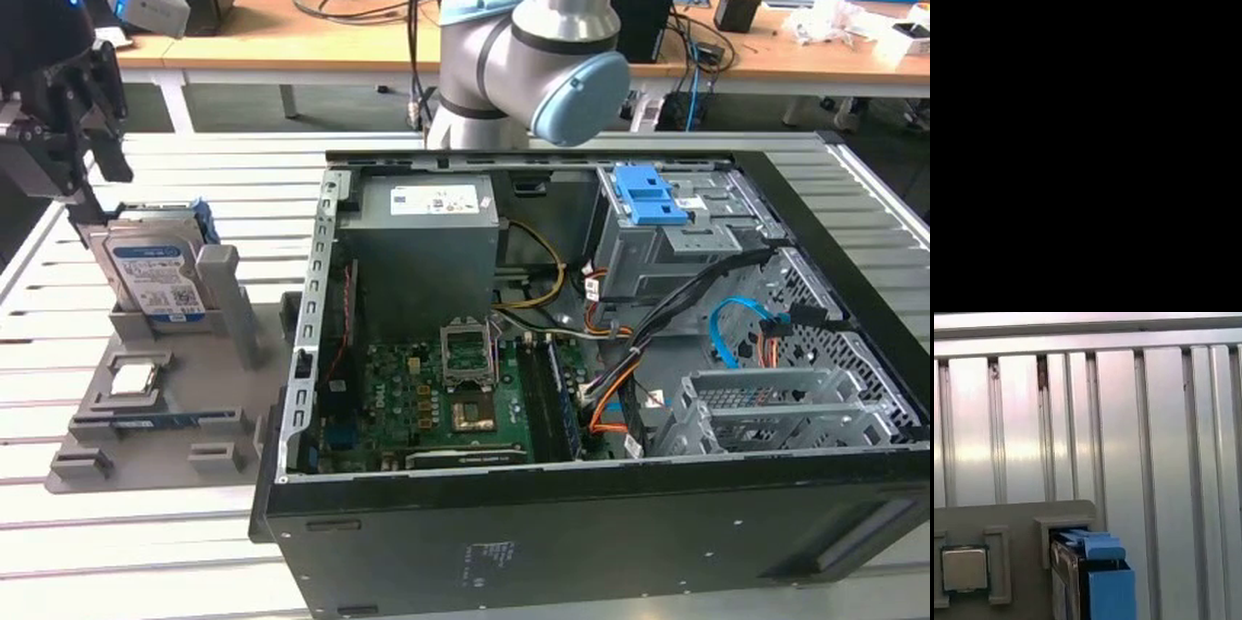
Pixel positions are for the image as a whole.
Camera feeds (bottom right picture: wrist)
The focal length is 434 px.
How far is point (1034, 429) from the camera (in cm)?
35.0
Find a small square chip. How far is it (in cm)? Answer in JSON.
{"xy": [964, 569], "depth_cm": 32.5}
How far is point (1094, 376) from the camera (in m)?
0.357
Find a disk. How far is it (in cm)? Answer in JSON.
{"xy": [1092, 587], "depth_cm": 18.7}
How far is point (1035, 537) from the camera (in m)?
0.338
